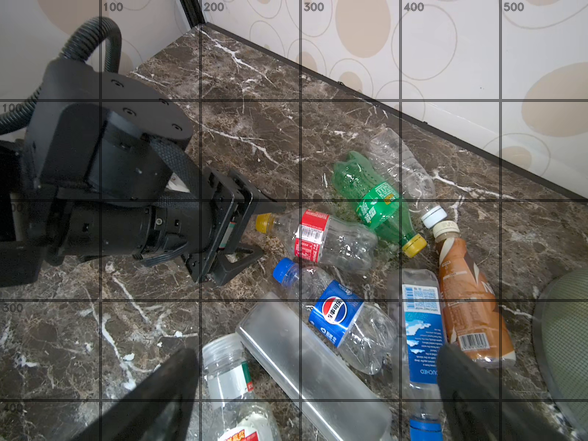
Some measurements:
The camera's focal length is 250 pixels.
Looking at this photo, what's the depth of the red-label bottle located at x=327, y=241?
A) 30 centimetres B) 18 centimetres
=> A)
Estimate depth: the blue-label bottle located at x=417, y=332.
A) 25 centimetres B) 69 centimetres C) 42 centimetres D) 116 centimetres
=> A)
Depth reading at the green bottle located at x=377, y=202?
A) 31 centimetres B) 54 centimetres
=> A)
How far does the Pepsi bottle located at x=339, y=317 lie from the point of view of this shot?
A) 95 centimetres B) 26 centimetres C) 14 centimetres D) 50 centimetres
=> B)
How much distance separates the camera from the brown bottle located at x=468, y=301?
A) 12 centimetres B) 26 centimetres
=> B)
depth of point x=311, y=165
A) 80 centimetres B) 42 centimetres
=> B)
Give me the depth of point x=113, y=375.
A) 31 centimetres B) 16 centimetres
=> A)
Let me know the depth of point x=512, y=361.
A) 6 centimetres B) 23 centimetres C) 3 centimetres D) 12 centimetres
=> B)
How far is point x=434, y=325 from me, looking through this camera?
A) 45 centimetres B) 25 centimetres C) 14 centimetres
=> B)
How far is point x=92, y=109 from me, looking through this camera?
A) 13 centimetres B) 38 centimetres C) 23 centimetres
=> A)
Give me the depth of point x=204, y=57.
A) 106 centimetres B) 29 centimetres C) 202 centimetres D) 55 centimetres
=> D)
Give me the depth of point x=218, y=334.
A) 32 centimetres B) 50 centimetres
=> A)
